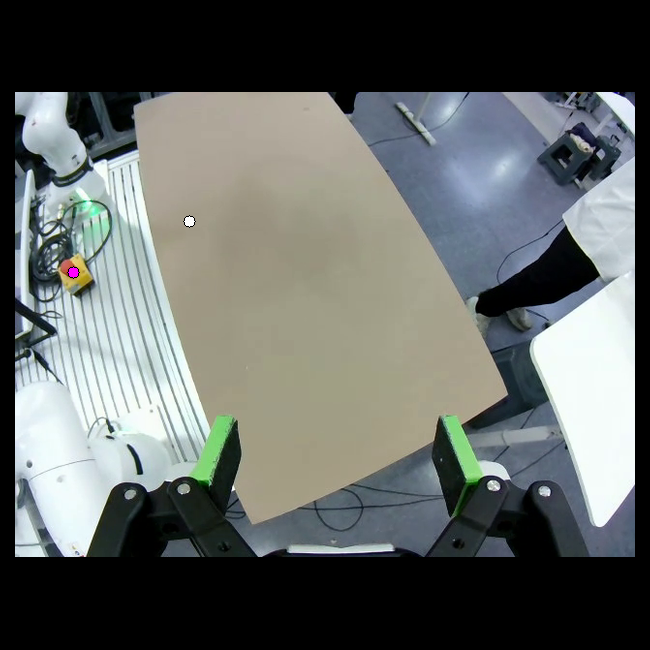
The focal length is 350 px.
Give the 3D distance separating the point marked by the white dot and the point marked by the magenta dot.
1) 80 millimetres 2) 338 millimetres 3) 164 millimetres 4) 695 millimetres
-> 2
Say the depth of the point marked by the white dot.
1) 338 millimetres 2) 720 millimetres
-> 2
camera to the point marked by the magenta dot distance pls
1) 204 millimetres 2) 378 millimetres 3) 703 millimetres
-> 3
